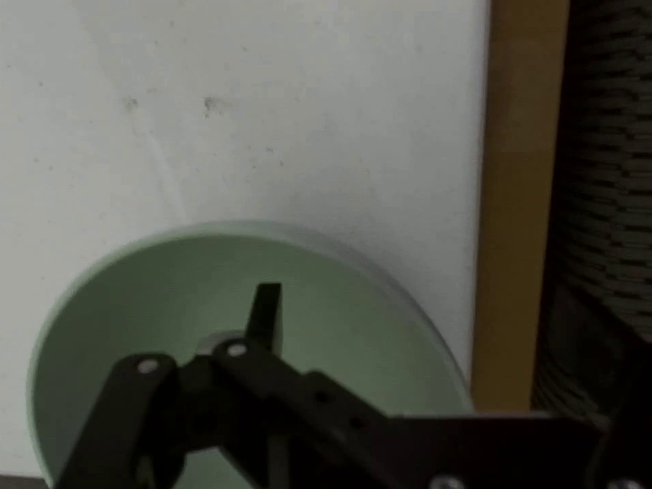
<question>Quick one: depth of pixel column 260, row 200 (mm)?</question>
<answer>208 mm</answer>
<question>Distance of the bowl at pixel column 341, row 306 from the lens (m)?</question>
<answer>0.197 m</answer>
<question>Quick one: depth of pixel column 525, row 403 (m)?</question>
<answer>0.257 m</answer>
